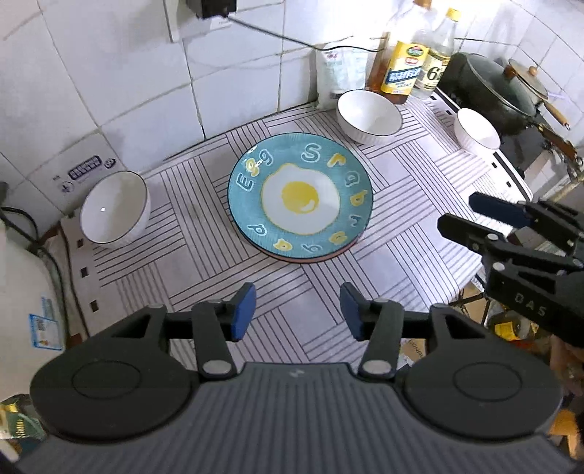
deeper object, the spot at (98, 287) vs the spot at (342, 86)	the spot at (342, 86)
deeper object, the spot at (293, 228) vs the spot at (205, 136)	the spot at (205, 136)
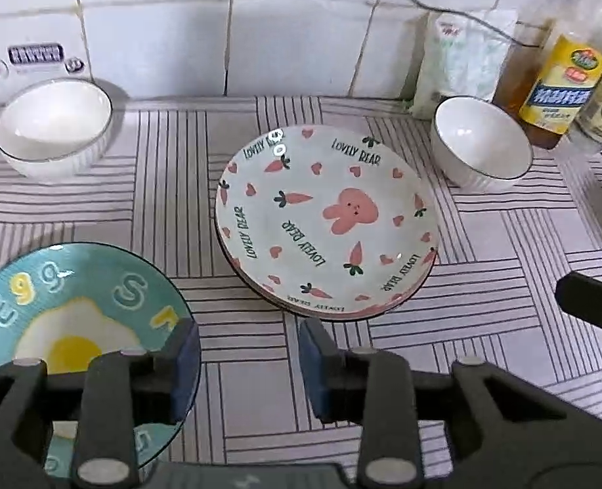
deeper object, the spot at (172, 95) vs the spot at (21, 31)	the spot at (172, 95)
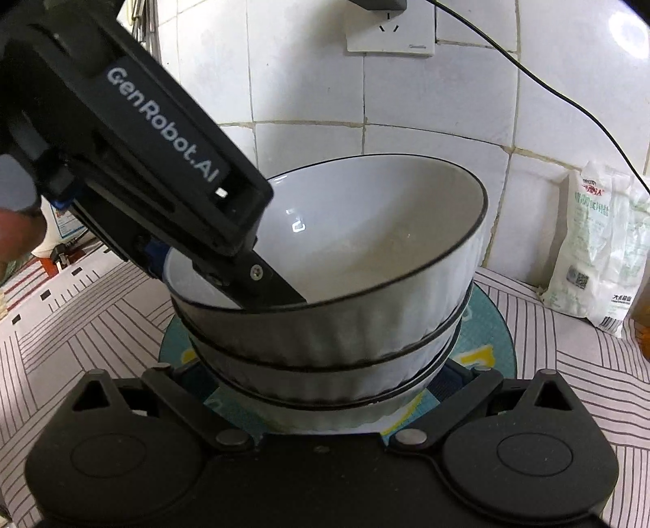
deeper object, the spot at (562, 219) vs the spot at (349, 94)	the spot at (349, 94)
